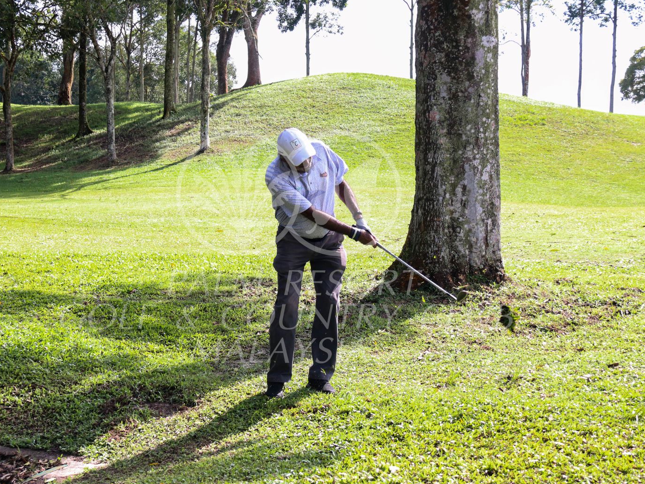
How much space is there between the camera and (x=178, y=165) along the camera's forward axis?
3013cm

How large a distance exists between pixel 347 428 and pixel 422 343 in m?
2.49

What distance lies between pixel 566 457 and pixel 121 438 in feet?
11.5

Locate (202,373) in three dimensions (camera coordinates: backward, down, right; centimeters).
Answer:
(-637, 140, -128)

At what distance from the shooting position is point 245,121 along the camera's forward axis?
37531 millimetres

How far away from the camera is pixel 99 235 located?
13462 mm

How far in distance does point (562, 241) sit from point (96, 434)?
10.2 metres

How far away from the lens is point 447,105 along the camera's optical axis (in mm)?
8348

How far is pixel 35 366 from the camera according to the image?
19.7 feet

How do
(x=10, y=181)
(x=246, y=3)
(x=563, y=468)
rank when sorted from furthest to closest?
(x=246, y=3) > (x=10, y=181) > (x=563, y=468)

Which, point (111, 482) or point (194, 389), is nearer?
point (111, 482)

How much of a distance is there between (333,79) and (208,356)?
43.0 m

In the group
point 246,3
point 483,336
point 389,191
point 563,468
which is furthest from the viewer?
point 246,3

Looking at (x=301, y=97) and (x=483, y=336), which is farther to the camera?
(x=301, y=97)

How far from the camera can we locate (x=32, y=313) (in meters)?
7.44

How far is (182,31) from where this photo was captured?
64163 mm

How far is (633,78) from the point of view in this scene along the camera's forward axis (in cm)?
6786

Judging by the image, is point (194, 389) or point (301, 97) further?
point (301, 97)

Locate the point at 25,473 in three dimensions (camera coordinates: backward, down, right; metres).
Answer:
(-4.54, 1.78, -2.29)

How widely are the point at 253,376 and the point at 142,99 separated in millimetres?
50439

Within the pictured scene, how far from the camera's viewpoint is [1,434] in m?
5.04

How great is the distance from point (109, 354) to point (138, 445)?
6.15 feet

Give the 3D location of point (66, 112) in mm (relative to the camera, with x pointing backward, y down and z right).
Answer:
(-44435, -9684, -19161)
